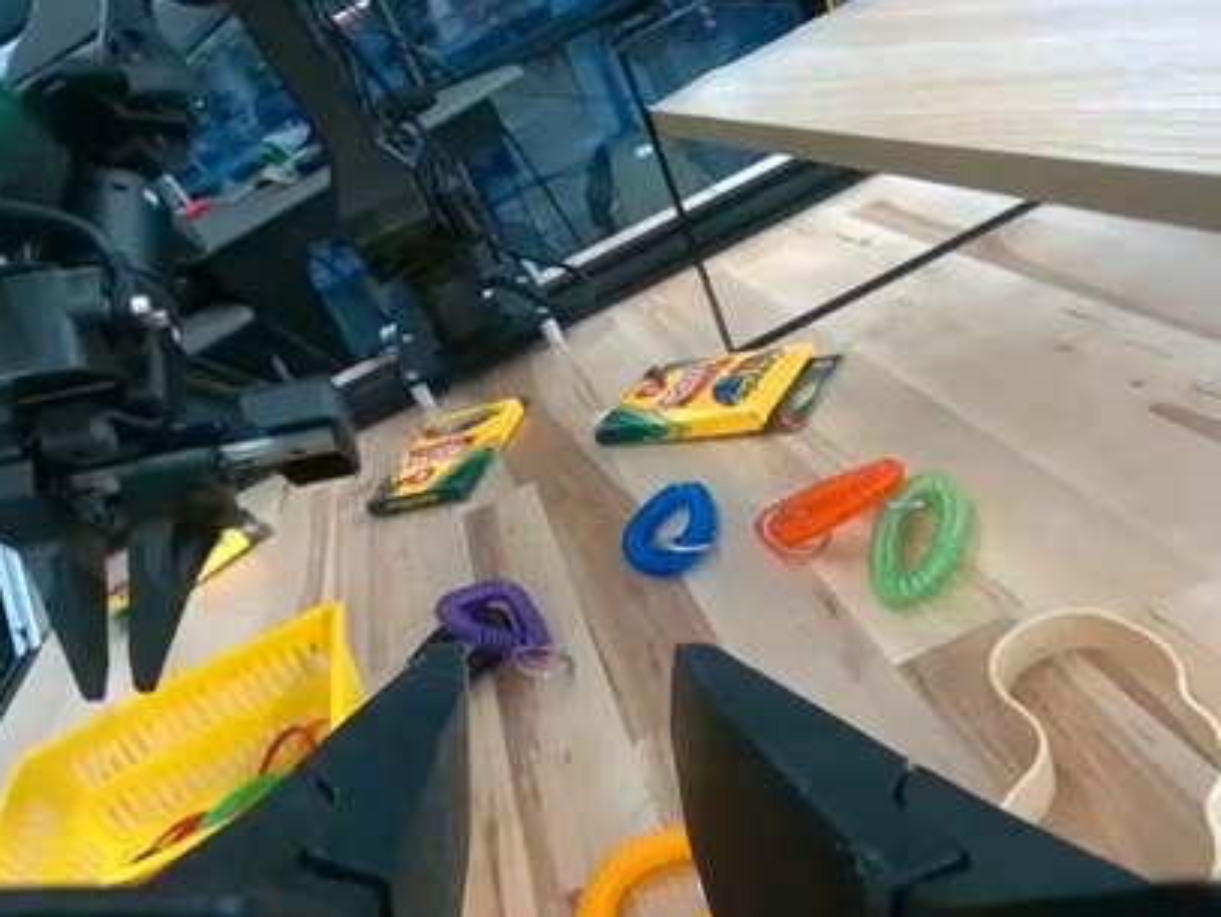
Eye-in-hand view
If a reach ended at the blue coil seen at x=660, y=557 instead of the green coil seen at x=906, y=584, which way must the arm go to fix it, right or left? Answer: right
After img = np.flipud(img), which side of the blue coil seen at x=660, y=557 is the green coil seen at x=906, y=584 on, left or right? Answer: right
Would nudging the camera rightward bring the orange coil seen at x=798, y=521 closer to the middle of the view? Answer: yes
